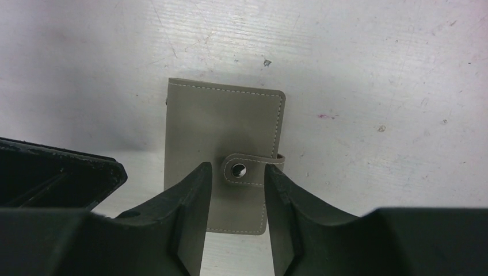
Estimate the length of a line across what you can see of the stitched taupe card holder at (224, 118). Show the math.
Actual size ≈ 10.4 cm
Edge pixels: (220, 232), (228, 85)
Size in the image = sqrt((228 - 220)^2 + (232 - 85)^2) = 147 px
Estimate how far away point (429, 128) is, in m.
0.176
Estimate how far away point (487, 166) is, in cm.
18.2
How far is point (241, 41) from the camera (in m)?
0.164
